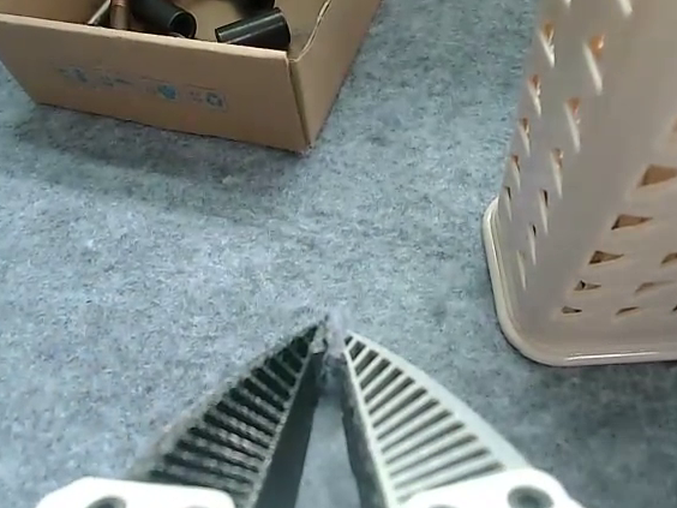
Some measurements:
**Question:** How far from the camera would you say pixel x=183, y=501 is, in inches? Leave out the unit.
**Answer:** 3.0

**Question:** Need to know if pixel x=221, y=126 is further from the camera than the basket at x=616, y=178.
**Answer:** Yes.

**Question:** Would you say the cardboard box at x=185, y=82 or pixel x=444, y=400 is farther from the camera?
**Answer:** cardboard box at x=185, y=82

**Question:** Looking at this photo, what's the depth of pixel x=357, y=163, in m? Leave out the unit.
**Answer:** 0.235

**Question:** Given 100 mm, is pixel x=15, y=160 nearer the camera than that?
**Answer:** No.

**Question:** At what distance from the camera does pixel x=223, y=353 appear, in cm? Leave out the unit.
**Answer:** 19.5

